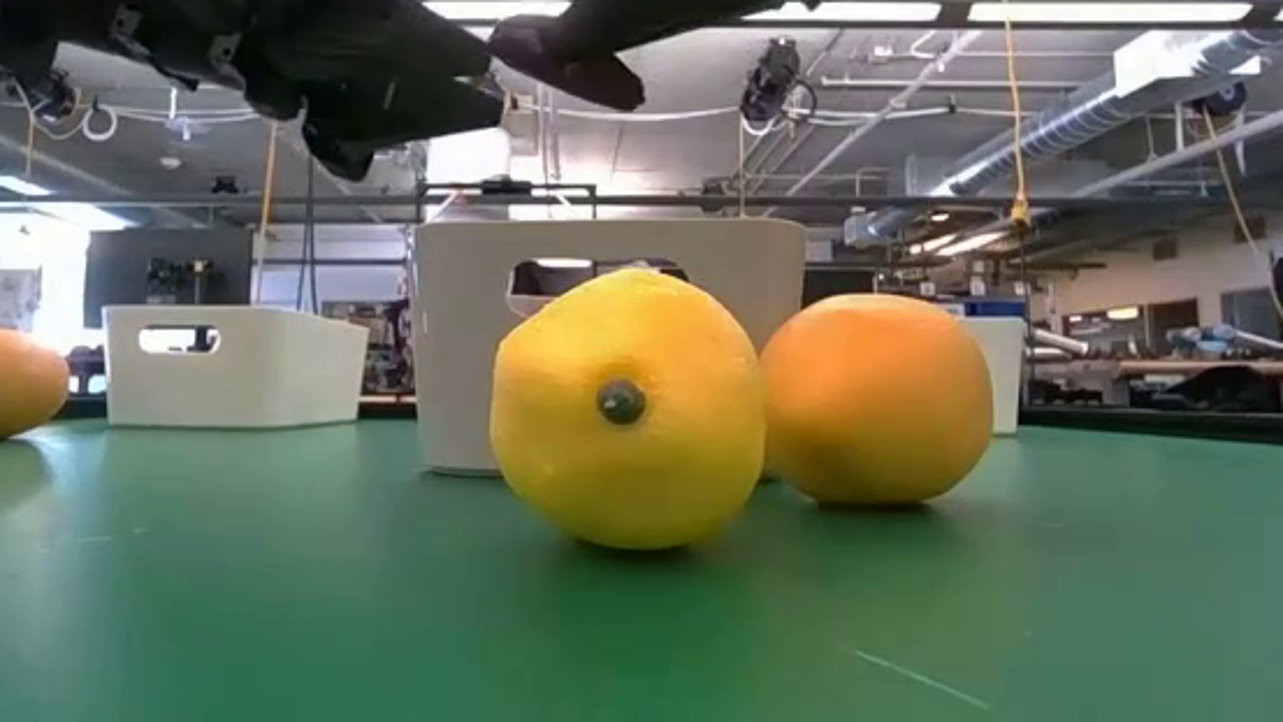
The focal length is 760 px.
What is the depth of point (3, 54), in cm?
31.5
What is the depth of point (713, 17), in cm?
26.4
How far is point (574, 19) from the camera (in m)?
0.26
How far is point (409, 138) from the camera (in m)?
0.34
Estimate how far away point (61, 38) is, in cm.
32.0
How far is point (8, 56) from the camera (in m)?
0.32
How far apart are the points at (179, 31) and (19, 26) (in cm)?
8.2
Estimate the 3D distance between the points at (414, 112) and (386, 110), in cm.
1.3
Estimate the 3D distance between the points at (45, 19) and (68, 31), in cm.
0.9
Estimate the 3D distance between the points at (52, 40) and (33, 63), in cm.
1.4
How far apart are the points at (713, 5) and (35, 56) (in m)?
0.29
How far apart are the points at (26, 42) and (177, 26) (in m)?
0.08
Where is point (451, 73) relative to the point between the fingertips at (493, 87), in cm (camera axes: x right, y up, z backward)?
-1.4, -0.2, 2.4
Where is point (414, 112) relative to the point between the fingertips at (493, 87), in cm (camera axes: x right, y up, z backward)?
-3.8, -0.4, -2.7
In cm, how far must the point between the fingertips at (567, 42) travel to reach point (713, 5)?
5.5
